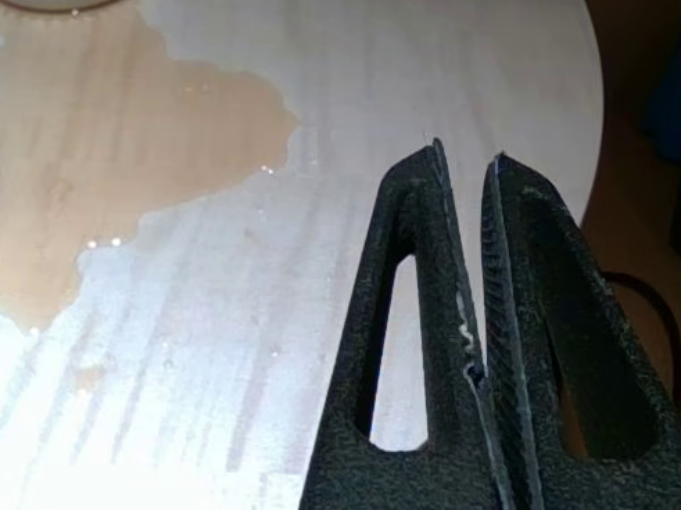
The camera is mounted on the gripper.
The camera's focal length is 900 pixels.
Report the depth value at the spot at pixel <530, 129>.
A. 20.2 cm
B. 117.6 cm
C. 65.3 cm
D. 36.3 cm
D. 36.3 cm
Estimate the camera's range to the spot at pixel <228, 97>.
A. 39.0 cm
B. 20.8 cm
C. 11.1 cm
A. 39.0 cm
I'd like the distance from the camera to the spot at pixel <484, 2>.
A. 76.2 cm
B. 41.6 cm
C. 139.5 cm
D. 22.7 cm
B. 41.6 cm
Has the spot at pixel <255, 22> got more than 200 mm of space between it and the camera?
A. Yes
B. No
A. Yes
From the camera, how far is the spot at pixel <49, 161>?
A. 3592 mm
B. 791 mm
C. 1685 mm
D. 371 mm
D. 371 mm
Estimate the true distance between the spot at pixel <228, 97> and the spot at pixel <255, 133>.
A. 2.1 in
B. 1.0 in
B. 1.0 in
